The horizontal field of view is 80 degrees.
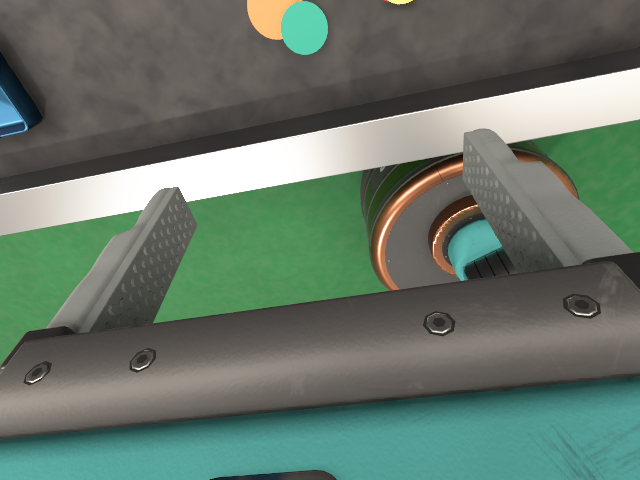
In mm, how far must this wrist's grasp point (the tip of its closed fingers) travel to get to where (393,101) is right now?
346

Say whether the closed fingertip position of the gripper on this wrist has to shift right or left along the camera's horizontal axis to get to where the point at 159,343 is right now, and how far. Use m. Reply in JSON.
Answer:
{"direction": "left", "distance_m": 0.028}

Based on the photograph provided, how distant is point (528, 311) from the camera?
5.7cm

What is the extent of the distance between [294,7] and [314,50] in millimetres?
47

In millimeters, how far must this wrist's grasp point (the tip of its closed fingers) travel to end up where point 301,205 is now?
1389

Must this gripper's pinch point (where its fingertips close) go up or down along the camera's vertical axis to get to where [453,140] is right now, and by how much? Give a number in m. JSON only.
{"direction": "up", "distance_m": 0.091}

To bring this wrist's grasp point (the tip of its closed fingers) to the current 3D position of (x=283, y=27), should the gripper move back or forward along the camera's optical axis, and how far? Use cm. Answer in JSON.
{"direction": "forward", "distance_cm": 26.4}

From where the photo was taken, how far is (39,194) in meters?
0.484

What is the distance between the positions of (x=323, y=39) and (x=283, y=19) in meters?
0.048

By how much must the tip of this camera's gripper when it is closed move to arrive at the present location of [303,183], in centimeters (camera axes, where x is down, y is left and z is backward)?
(-19.6, 6.4, -132.0)

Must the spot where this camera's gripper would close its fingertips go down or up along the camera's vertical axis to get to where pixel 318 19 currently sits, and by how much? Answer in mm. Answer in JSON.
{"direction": "up", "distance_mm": 216}

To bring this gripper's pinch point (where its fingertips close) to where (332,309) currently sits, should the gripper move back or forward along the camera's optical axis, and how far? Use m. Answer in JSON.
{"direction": "back", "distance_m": 0.085}

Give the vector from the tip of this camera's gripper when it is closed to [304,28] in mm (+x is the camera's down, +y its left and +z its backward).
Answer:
(-209, 17, -264)

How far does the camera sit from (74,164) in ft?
1.692

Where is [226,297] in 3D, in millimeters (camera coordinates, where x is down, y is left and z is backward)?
(283, 461, -1866)

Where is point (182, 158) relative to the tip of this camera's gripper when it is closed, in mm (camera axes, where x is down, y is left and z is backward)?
(-74, 164, -301)

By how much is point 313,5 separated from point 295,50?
48mm

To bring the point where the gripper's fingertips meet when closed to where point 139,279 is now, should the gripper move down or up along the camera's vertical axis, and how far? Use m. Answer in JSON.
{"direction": "down", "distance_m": 0.035}

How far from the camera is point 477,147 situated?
126 mm

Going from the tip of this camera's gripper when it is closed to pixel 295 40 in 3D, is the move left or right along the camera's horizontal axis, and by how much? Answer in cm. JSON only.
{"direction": "left", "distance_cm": 2.7}
